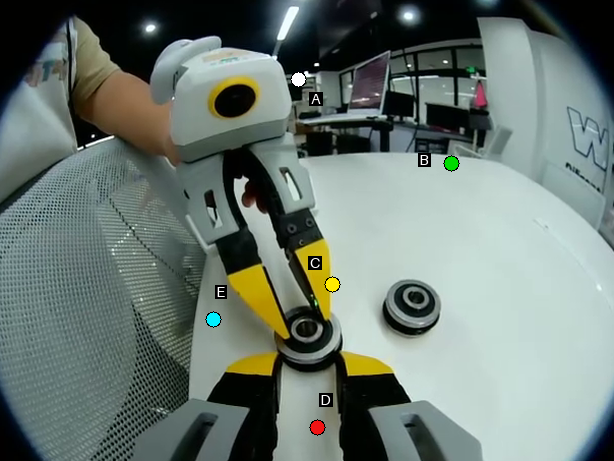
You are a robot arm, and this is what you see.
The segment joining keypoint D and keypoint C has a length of 0.114 m.
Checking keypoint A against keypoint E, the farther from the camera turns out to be keypoint A.
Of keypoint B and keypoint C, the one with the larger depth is keypoint B.
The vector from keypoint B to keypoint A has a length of 4.360 m.
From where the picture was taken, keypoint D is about 0.080 m away.
